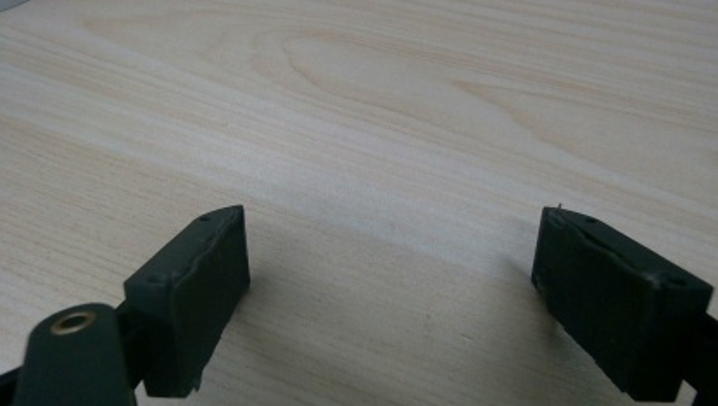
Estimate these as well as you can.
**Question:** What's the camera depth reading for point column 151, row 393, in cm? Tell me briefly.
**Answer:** Roughly 5.9 cm.

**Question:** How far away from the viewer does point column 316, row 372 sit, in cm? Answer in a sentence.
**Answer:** It's roughly 9.2 cm from the lens.

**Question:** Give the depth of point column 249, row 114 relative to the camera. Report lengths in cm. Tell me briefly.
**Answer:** 13.3 cm from the camera.

